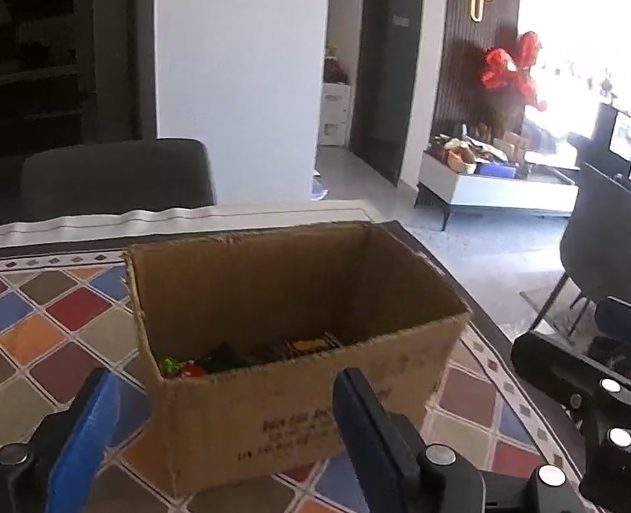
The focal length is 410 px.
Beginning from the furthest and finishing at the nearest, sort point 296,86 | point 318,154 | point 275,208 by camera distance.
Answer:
point 318,154 → point 296,86 → point 275,208

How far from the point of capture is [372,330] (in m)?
0.417

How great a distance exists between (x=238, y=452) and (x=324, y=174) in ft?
9.658

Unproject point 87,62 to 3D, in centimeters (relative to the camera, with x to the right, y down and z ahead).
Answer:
(-83.7, -77.4, 127.7)

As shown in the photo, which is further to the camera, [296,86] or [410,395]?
[296,86]

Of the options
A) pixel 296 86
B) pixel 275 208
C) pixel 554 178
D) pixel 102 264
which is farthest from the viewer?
pixel 554 178

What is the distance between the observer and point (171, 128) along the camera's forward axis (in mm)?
1314

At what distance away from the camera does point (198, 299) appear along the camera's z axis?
0.346 m

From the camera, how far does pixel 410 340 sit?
0.264m

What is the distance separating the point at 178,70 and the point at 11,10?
2.528m

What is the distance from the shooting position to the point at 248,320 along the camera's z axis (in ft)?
1.272

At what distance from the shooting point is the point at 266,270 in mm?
364

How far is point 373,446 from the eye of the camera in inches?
3.65

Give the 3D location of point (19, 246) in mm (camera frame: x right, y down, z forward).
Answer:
(-465, -19, 529)

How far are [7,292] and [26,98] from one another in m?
3.002

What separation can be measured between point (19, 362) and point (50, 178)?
40.7cm

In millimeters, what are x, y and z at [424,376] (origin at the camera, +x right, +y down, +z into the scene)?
(88, 91, 304)

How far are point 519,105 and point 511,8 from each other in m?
0.686

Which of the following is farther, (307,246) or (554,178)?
(554,178)

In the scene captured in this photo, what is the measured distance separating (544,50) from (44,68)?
3.784 meters

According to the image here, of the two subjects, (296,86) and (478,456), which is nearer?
(478,456)

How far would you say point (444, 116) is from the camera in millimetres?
2531

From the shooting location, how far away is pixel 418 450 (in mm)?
90
